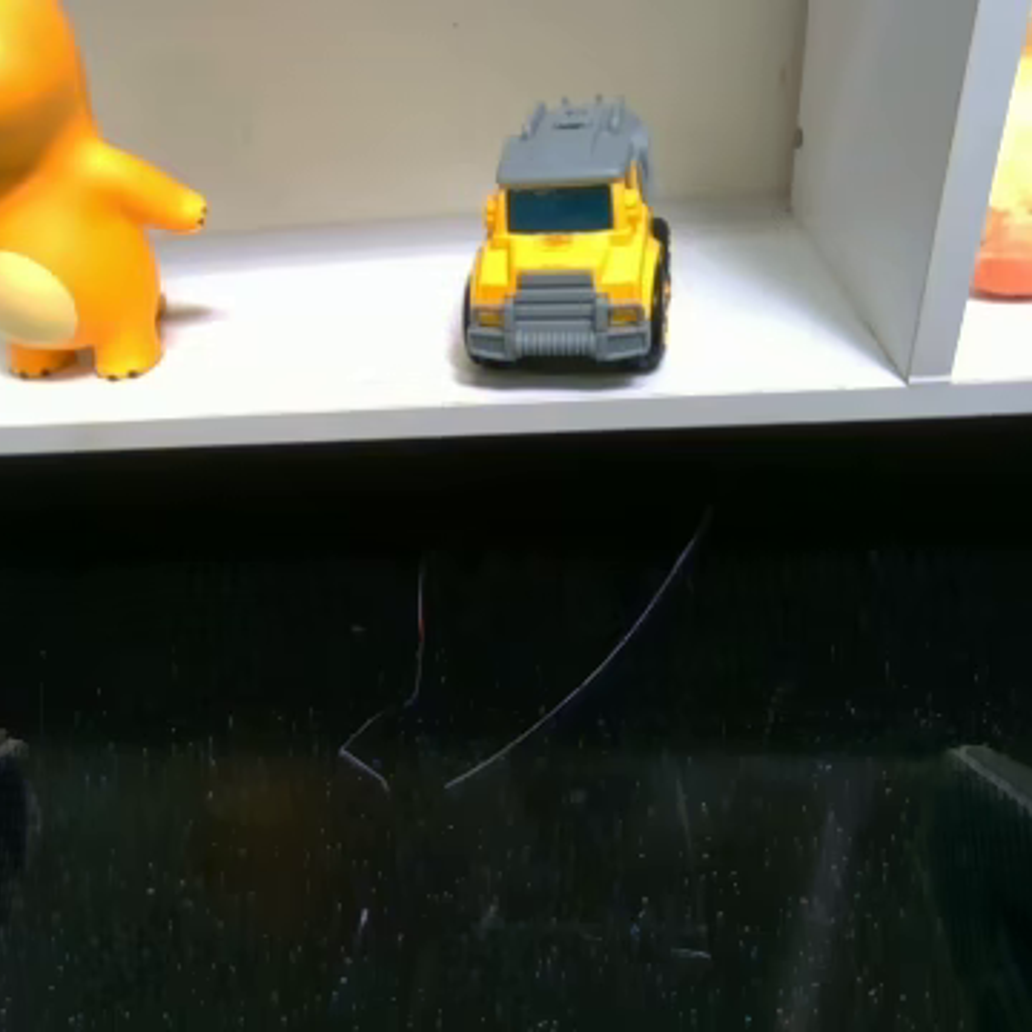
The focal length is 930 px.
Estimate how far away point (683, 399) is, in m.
0.293
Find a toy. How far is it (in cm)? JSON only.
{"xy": [566, 302], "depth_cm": 28.8}
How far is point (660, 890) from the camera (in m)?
0.255
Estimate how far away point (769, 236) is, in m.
0.402
